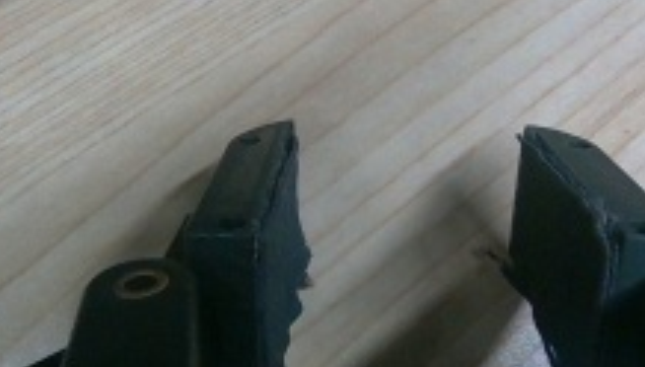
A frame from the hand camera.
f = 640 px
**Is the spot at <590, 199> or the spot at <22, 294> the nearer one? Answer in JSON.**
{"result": "spot at <590, 199>"}

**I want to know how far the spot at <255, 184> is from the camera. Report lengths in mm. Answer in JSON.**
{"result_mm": 79}

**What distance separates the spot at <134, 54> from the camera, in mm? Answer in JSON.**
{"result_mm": 123}

